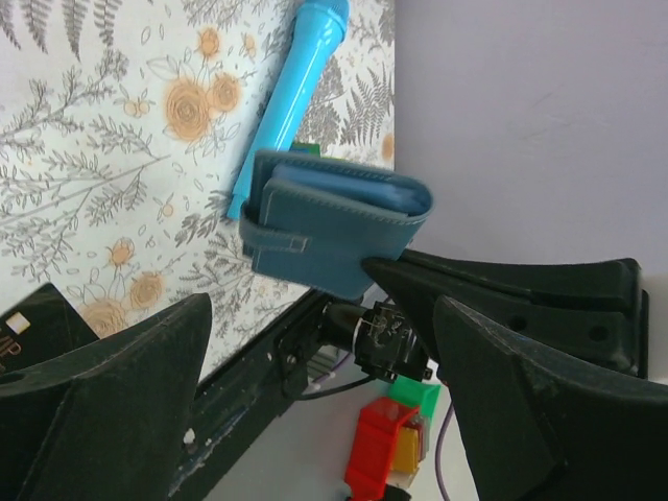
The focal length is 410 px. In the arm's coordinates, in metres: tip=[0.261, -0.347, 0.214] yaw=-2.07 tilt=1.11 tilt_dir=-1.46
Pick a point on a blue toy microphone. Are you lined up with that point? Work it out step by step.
Blue toy microphone: at (320, 25)
Going straight down, the gripper lands at: (47, 227)
Offset right in the picture ≈ 0.234 m
Offset up in the picture ≈ 0.141 m
Picture right, in the arm's axes = (cos(yaw), sin(yaw)) = (cos(-2.07), sin(-2.07)) = (-0.479, -0.878)
Picture up, in the arm's axes = (-sin(yaw), cos(yaw)) = (0.878, -0.479)
Move = offset right × picture right + offset up × picture up = 0.234 × (-0.479, -0.878) + 0.141 × (0.878, -0.479) = (0.012, -0.273) m
Target = tip + move = (0.261, -0.347) + (0.012, -0.273) = (0.273, -0.620) m
Length of the move = √(0.012² + (-0.273)²) = 0.273 m
Lined up (within 0.02 m)? 0.273 ≥ 0.02, so no
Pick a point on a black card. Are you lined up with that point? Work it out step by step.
Black card: at (43, 328)
Going straight down, the gripper lands at: (47, 227)
Offset right in the picture ≈ -0.014 m
Offset up in the picture ≈ -0.062 m
Picture right, in the arm's axes = (cos(yaw), sin(yaw)) = (cos(-2.07), sin(-2.07)) = (-0.479, -0.878)
Picture up, in the arm's axes = (-sin(yaw), cos(yaw)) = (0.878, -0.479)
Move = offset right × picture right + offset up × picture up = -0.014 × (-0.479, -0.878) + (-0.062) × (0.878, -0.479) = (-0.048, 0.042) m
Target = tip + move = (0.261, -0.347) + (-0.048, 0.042) = (0.213, -0.305) m
Length of the move = √((-0.048)² + 0.042²) = 0.064 m
Lined up (within 0.02 m)? 0.064 ≥ 0.02, so no
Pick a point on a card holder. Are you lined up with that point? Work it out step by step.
Card holder: at (307, 230)
Going straight down, the gripper lands at: (47, 227)
Offset right in the picture ≈ 0.038 m
Offset up in the picture ≈ 0.015 m
Picture right, in the arm's axes = (cos(yaw), sin(yaw)) = (cos(-2.07), sin(-2.07)) = (-0.479, -0.878)
Picture up, in the arm's axes = (-sin(yaw), cos(yaw)) = (0.878, -0.479)
Move = offset right × picture right + offset up × picture up = 0.038 × (-0.479, -0.878) + 0.015 × (0.878, -0.479) = (-0.005, -0.041) m
Target = tip + move = (0.261, -0.347) + (-0.005, -0.041) = (0.256, -0.388) m
Length of the move = √((-0.005)² + (-0.041)²) = 0.041 m
Lined up (within 0.02 m)? 0.041 ≥ 0.02, so no
